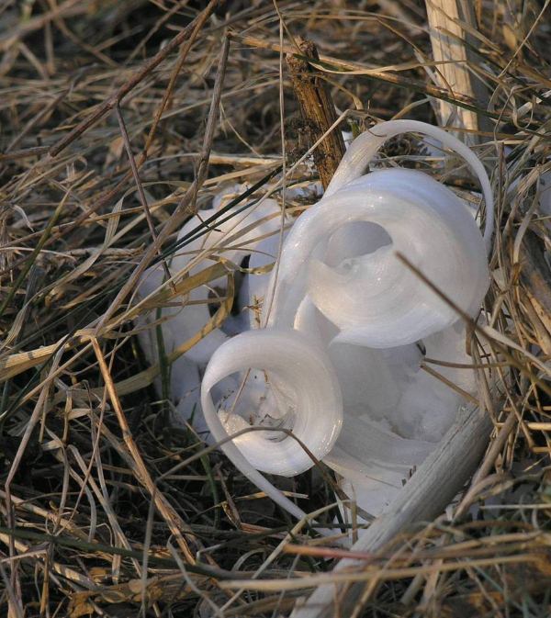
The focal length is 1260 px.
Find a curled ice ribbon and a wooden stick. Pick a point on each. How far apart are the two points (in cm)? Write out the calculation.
Curled ice ribbon: pixel (355, 313), depth ≈ 32.4 cm
Wooden stick: pixel (316, 111), depth ≈ 36.9 cm
Gap across the image ≈ 5.9 cm
Depth gap = 36.9 − 32.4 = 4.5 cm
Distance = √(gap across the image² + depth gap²) = √(5.9² + 4.5²) = 7.4 cm
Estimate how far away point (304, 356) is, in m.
0.32
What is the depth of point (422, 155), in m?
0.39
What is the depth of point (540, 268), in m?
0.34
